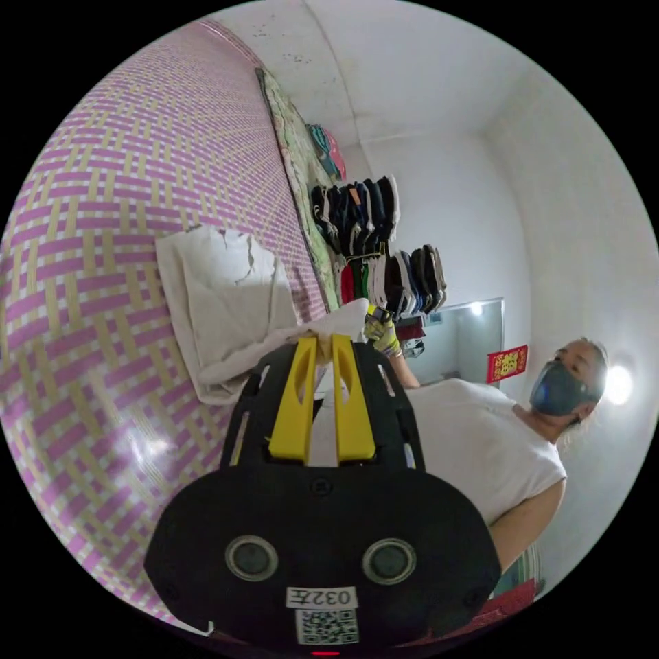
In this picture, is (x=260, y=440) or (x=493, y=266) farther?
(x=493, y=266)

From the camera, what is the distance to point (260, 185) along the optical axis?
458 millimetres

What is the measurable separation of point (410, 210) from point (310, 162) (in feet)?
3.65

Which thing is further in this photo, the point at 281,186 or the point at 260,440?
the point at 281,186

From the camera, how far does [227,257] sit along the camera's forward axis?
0.31m

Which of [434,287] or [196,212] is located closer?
[196,212]

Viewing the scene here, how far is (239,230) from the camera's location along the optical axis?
1.189 ft

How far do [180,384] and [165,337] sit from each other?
60 mm

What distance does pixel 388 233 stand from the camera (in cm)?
92.6

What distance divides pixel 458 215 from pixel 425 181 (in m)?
0.48

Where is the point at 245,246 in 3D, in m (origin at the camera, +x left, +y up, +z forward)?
(0.185, 0.192, 0.364)

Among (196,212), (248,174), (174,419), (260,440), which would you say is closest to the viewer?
(260,440)

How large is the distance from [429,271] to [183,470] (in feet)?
3.13

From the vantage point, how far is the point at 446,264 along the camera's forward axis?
1642mm

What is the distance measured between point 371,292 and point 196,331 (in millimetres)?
724

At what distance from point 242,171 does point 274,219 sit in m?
0.18

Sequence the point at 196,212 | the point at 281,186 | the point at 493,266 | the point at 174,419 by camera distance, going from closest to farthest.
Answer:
the point at 174,419 → the point at 196,212 → the point at 281,186 → the point at 493,266

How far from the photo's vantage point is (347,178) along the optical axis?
160.7 centimetres

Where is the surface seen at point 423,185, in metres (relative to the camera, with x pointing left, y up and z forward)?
(-0.932, 1.518, 1.465)

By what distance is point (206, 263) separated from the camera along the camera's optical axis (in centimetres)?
26.6

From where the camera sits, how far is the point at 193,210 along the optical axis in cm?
24.0

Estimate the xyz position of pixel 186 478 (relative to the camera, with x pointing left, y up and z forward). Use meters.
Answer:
(0.176, -0.172, 0.156)

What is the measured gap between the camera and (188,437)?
0.597ft
